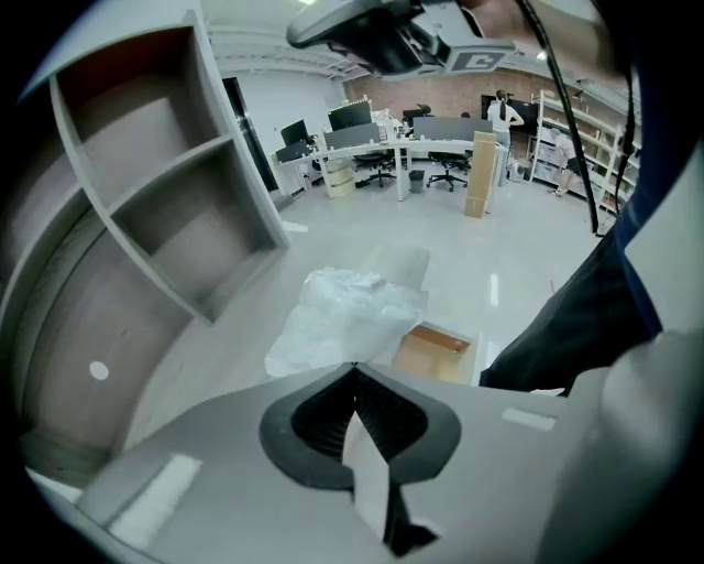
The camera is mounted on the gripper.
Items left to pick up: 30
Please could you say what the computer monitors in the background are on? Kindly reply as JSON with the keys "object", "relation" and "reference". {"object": "computer monitors", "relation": "on", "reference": "desks"}
I need the actual distance from the spot near (437, 354) to the surface at (329, 202), not the on-screen one. Measure in metres. Just the number. 2.72
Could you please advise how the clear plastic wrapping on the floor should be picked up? Pinch a fold and lift gently
What's the distance to the surface at (309, 216) from the camera position? Measure in metres. Just the number. 2.31
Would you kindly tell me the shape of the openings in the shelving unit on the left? Roughly rectangular
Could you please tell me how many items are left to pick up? 30 items
